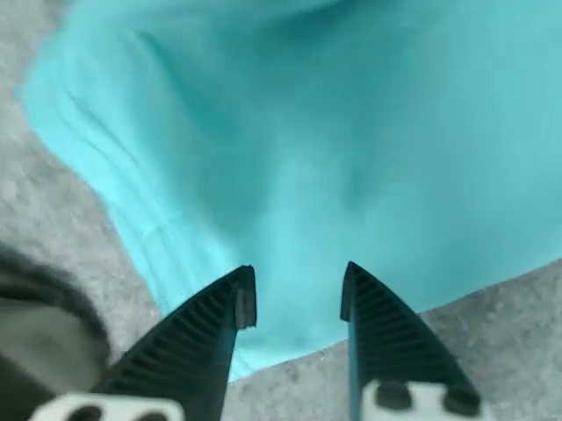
Answer this for the image: the surface at column 283, row 135 closer to the camera than the surface at column 509, row 359? (yes/no)
=> Yes
Answer this for the image: the surface at column 524, row 267 closer to the camera than the surface at column 406, row 82? (yes/no)
=> No
Answer this for the image: the surface at column 338, row 110 closer to the camera than the surface at column 485, row 279? (yes/no)
=> Yes
camera to the surface at column 549, row 103 distance pls
Answer in cm. Number only.
=> 14.6
